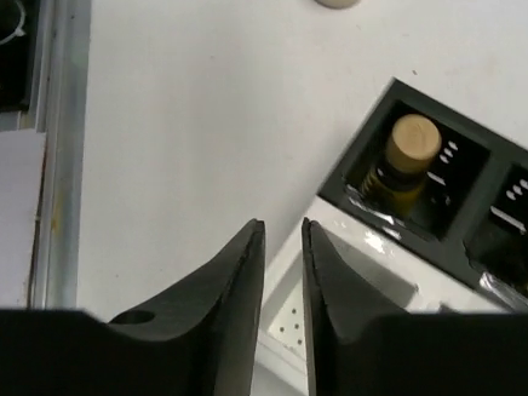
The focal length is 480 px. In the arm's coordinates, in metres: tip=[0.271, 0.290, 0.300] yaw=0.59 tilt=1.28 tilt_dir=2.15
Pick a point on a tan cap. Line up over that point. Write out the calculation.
Tan cap: pixel (414, 142)
Where the gripper would land: (291, 321)
Error right in the picture ≈ 0.073 m
Error up in the picture ≈ 0.086 m
Picture right, in the arm's axes = (cos(yaw), sin(yaw)) = (cos(0.59), sin(0.59)) = (0.831, 0.556)
Picture up, in the arm's axes = (-sin(yaw), cos(yaw)) = (-0.556, 0.831)
Move = error right · picture right + error up · picture up = 0.073 · (0.831, 0.556) + 0.086 · (-0.556, 0.831) = (0.013, 0.112) m
Goal = tip + move = (0.271, 0.290) + (0.013, 0.112) = (0.284, 0.402) m
Distance to move = √(0.013² + 0.112²) = 0.113 m
Lined up already (within 0.02 m)? 0.113 ≥ 0.02, so no
